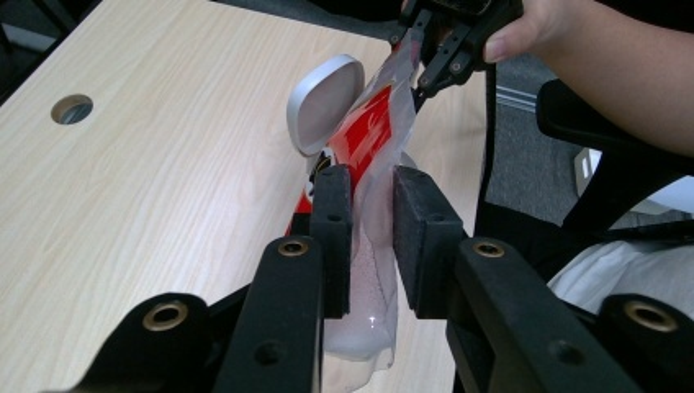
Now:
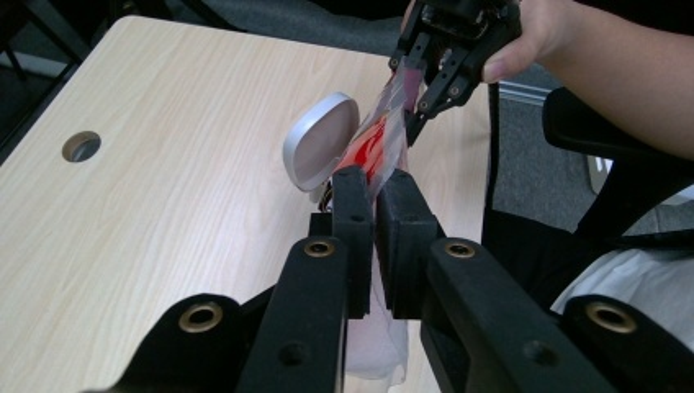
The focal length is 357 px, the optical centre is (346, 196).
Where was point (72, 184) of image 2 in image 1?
[61, 145]
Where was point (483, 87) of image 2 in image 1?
[481, 77]
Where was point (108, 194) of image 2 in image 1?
[98, 157]
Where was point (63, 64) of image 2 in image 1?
[51, 39]
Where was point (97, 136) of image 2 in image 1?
[89, 100]
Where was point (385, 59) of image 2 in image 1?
[385, 43]
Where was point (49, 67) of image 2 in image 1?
[37, 41]
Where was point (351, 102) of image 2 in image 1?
[357, 64]
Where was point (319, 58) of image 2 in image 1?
[321, 38]
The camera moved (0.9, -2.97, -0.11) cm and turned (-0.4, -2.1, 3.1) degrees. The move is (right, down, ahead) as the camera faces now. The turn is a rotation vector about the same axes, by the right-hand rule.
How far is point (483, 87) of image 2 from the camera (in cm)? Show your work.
Match in image 1: (481, 77)
Lens distortion: small
Without the rotation = (481, 77) rotated by (0.4, 2.1, -3.1) degrees = (490, 65)
Disparity in y = 65 - 87 = -22 px
Pixels from centre = 65 - 196 = -131 px
Depth = (focal length * move down - pixels from centre * move ahead) / disparity = (357 * (-2.97) - (-131) * (-0.11)) / (-22) = (-1060.29 - 14.41) / (-22) = -1074.7 / (-22) = 48.9 cm
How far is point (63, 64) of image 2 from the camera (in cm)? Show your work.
Match in image 1: (51, 39)
Lens distortion: small
Without the rotation = (51, 39) rotated by (0.4, 2.1, -3.1) degrees = (64, 56)
Disparity in y = 56 - 64 = -8 px, too small to triangulate
Depth by eye ≈ 138.7 cm
